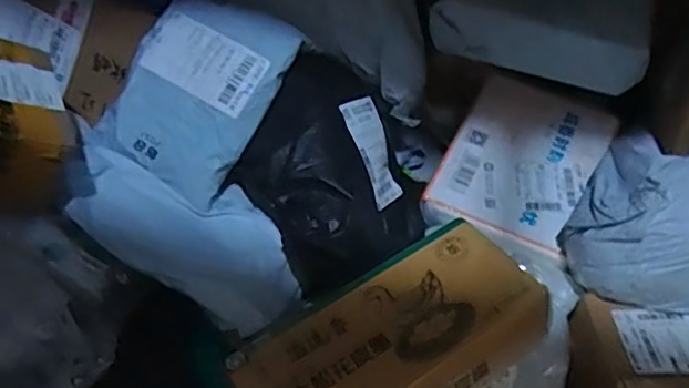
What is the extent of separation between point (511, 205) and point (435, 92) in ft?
0.692

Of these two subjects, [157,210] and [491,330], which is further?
[157,210]

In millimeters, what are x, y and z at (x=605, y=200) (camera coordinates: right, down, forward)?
(278, 7, 666)

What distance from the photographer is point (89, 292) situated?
0.602 m

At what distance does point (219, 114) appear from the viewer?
0.700 metres

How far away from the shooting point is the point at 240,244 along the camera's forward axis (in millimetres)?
703

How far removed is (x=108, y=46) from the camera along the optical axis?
78.5 cm

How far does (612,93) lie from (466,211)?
0.723 ft

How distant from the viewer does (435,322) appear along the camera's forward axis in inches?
23.32

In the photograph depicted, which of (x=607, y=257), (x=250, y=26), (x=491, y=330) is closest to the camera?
(x=491, y=330)

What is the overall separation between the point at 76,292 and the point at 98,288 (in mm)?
20

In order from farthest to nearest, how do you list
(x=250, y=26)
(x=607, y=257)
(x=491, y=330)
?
(x=250, y=26)
(x=607, y=257)
(x=491, y=330)

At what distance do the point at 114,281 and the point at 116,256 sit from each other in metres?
0.026

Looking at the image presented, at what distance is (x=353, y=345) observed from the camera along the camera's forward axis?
59.4 centimetres

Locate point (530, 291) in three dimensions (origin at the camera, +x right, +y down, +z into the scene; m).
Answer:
(0.173, 0.090, 0.590)

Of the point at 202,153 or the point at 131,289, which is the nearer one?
the point at 131,289

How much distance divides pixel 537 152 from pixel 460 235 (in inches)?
8.13

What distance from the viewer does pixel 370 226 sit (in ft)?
2.353

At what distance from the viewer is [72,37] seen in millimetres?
807

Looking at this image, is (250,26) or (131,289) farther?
(250,26)

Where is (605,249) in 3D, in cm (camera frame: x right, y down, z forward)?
(26.9, 5.8, 64.6)

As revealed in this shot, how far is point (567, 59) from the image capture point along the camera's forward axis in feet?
2.374

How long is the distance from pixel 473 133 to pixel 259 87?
28.0cm
